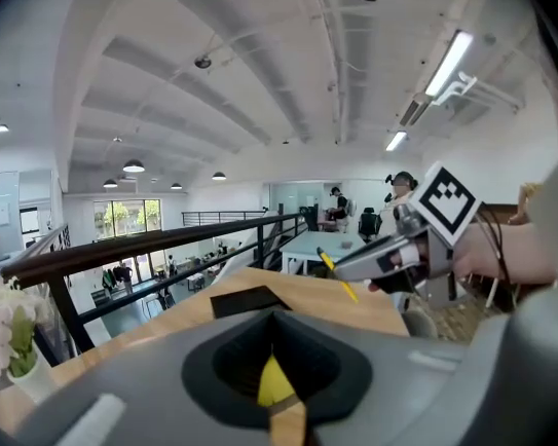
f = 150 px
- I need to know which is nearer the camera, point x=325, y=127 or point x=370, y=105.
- Point x=370, y=105.
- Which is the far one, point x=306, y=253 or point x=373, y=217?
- Point x=373, y=217.
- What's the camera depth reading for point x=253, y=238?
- Roughly 4.06 meters.
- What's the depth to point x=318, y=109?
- Roughly 3.48 meters.
